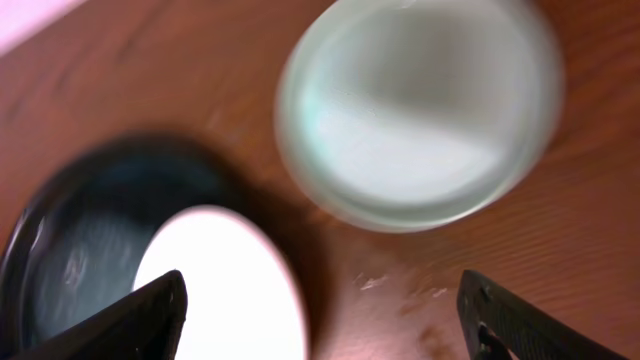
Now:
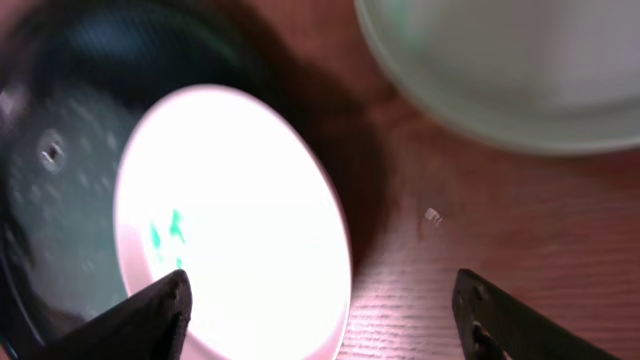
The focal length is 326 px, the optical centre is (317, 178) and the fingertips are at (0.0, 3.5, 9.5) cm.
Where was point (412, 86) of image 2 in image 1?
[327, 198]
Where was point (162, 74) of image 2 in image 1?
[165, 202]
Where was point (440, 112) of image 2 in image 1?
[346, 213]
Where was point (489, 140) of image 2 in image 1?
[384, 226]
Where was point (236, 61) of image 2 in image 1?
[216, 190]
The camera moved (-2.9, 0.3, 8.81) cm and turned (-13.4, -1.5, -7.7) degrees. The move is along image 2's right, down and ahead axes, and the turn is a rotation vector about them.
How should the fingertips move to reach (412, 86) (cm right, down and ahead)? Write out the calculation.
In image 1: (327, 198)
Lens distortion: small
Without the rotation = (327, 198) rotated by (13.4, 1.5, 7.7) degrees = (338, 123)
Parallax in x = 338 - 412 = -74 px
Pixels from centre = 338 - 317 = 21 px
Depth = (focal length * move right - pixels from centre * move ahead) / parallax = (326 * (-2.9) - 21 * 8.81) / (-74) = (-945.4 - 185.01) / (-74) = -1130.41 / (-74) = 15.3 cm
Right of the camera = (x - centre x) * depth / focal length = (412 - 317) * 15.3 / 326 = 4.5 cm
Down from the camera = (y - centre y) * depth / focal length = (86 - 178) * 15.3 / 326 = -4.3 cm
Offset = (right, down, depth) - fingertips = (4.5, -4.3, 15.3) - (0.0, 3.5, 9.5) = (4.5, -7.8, 5.8) cm
Between the fingers? no
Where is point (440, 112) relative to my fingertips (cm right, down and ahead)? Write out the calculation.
In image 1: (346, 213)
Lens distortion: small
Without the rotation = (346, 213) rotated by (13.4, 1.5, 7.7) degrees = (355, 141)
Parallax in x = 355 - 440 = -85 px
Pixels from centre = 355 - 317 = 38 px
Depth = (focal length * move right - pixels from centre * move ahead) / parallax = (326 * (-2.9) - 38 * 8.81) / (-85) = (-945.4 - 334.78) / (-85) = -1280.18 / (-85) = 15.1 cm
Right of the camera = (x - centre x) * depth / focal length = (440 - 317) * 15.1 / 326 = 5.7 cm
Down from the camera = (y - centre y) * depth / focal length = (112 - 178) * 15.1 / 326 = -3.1 cm
Offset = (right, down, depth) - fingertips = (5.7, -3.1, 15.1) - (0.0, 3.5, 9.5) = (5.7, -6.6, 5.6) cm
Between the fingers? no
